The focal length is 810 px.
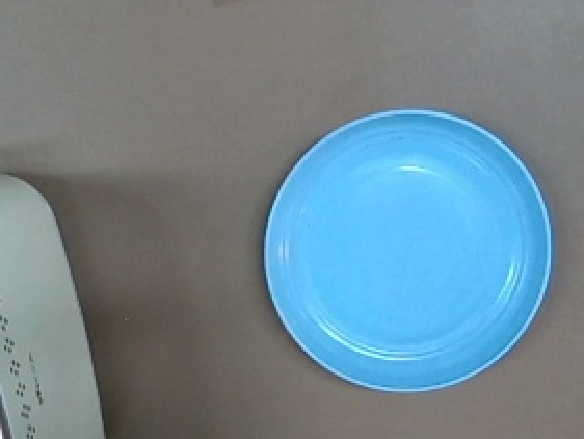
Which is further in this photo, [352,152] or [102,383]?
[102,383]

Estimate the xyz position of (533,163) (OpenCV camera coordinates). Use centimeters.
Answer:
(17.1, -3.9, 57.5)

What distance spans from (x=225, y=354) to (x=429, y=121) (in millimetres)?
224

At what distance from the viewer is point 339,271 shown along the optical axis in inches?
22.82

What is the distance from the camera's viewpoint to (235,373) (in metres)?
0.60

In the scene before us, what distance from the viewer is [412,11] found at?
1.857 feet

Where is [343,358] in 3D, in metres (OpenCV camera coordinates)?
(0.038, 0.101, 0.579)

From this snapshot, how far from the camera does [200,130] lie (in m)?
0.58

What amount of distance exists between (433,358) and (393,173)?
137mm

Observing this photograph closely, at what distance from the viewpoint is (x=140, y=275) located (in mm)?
593

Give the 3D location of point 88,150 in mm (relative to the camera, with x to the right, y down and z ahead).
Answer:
(-146, -48, 583)

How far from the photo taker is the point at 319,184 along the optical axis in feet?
1.87

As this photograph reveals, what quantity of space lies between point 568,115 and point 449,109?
3.27 inches

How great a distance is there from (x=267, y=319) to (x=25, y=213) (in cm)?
18.6

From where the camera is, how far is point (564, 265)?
582 millimetres

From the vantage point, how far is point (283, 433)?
604mm

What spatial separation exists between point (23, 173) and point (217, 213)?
0.14 meters

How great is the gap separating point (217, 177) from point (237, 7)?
0.388 feet

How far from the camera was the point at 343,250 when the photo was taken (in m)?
0.58
